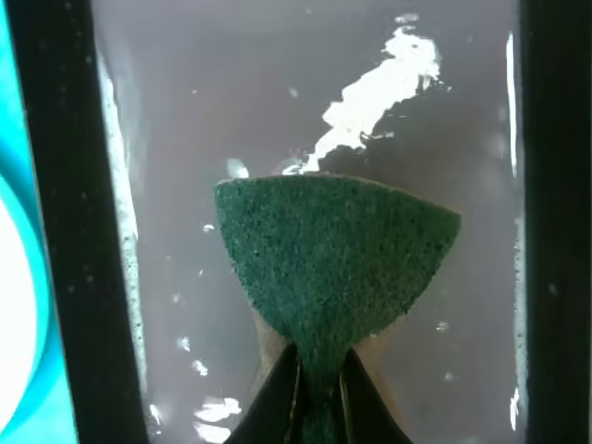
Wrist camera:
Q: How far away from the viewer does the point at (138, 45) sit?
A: roughly 17.1 cm
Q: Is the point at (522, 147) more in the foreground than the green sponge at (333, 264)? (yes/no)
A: no
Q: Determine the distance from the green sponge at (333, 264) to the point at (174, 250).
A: roughly 11.1 cm
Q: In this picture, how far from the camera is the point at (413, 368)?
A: roughly 17.4 cm
